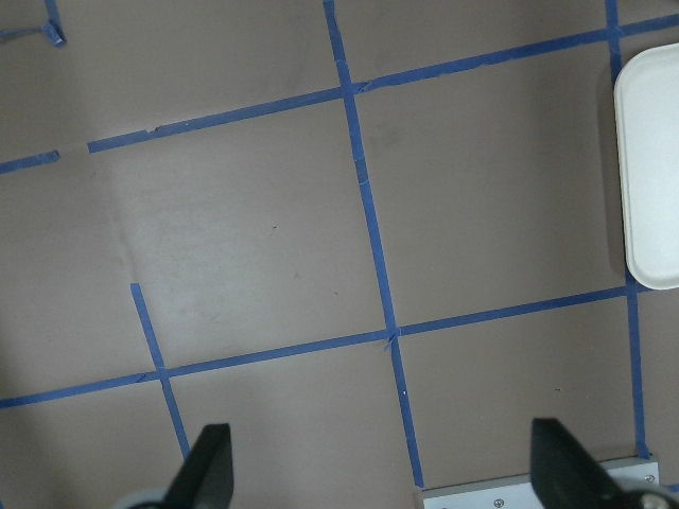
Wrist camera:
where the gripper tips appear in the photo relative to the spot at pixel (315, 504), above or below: above
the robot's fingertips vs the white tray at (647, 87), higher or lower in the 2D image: lower
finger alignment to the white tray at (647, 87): 261 millimeters to the right and 182 millimeters up
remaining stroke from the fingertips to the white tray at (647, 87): 293 millimeters
